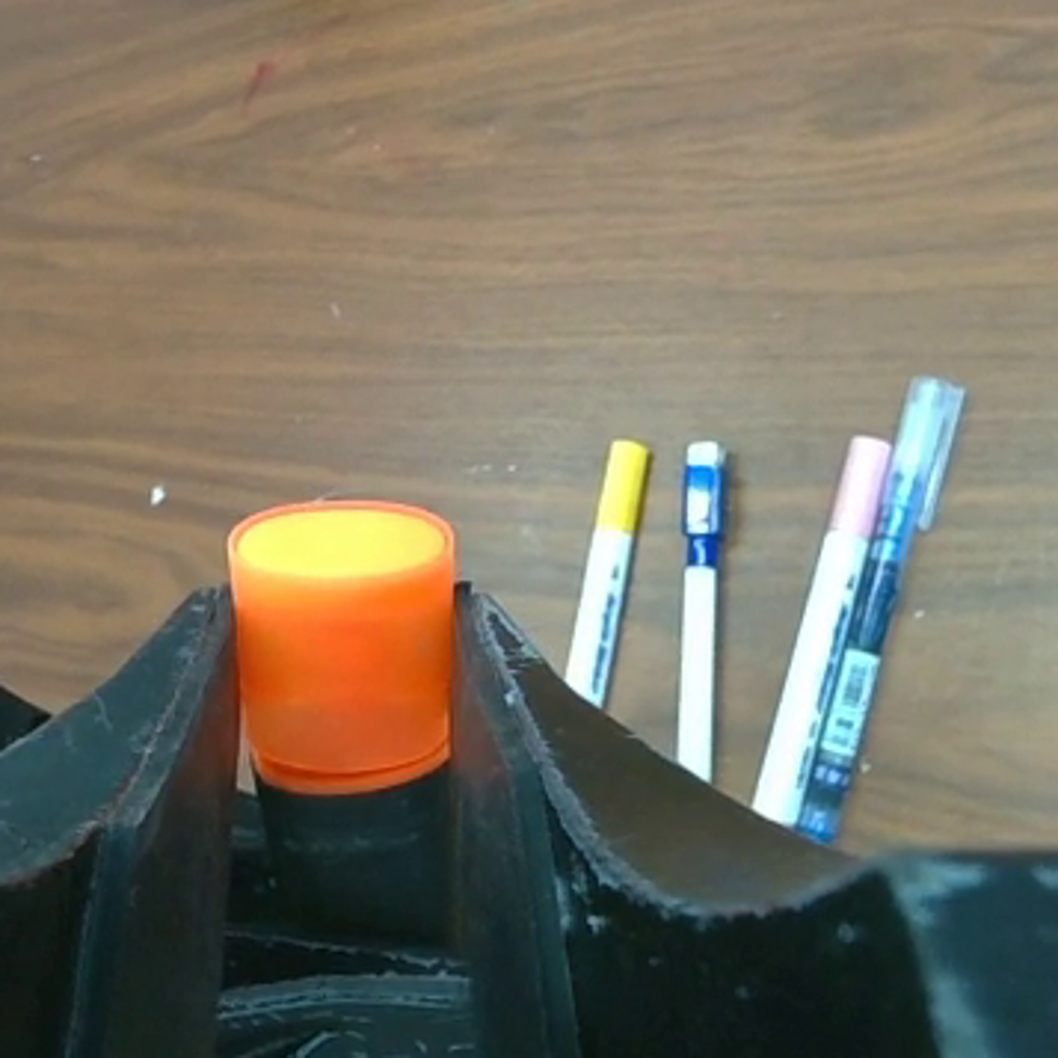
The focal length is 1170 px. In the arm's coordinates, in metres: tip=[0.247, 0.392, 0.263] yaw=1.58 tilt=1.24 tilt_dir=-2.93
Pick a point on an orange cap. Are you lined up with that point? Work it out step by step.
Orange cap: pixel (342, 582)
Going straight down, the gripper lands at: (778, 753)
Offset right in the picture ≈ 0.011 m (measured in the arm's xy plane; from this camera angle, the point appears left of the landing spot)
Offset up in the picture ≈ 0.000 m
Picture right, in the arm's axes = (cos(yaw), sin(yaw)) = (cos(1.58), sin(1.58)) = (-0.009, 1.000)
Picture up, in the arm's axes = (-sin(yaw), cos(yaw)) = (-1.000, -0.009)
Move = offset right × picture right + offset up × picture up = 0.011 × (-0.009, 1.000) + 0.000 × (-1.000, -0.009) = (0.000, 0.011) m
Target = tip + move = (0.247, 0.392) + (0.000, 0.011) = (0.247, 0.403) m
Distance to move = √(0.000² + 0.011²) = 0.011 m
Lined up (within 0.02 m)? 0.011 < 0.02, so yes
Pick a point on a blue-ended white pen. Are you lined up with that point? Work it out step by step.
Blue-ended white pen: pixel (703, 487)
Going straight down, the gripper lands at: (778, 753)
Offset right in the picture ≈ -0.012 m
Offset up in the picture ≈ 0.081 m
Picture right, in the arm's axes = (cos(yaw), sin(yaw)) = (cos(1.58), sin(1.58)) = (-0.009, 1.000)
Picture up, in the arm's axes = (-sin(yaw), cos(yaw)) = (-1.000, -0.009)
Move = offset right × picture right + offset up × picture up = -0.012 × (-0.009, 1.000) + 0.081 × (-1.000, -0.009) = (-0.081, -0.013) m
Target = tip + move = (0.247, 0.392) + (-0.081, -0.013) = (0.166, 0.379) m
Distance to move = √((-0.081)² + (-0.013)²) = 0.082 m
Lined up (within 0.02 m)? 0.082 ≥ 0.02, so no
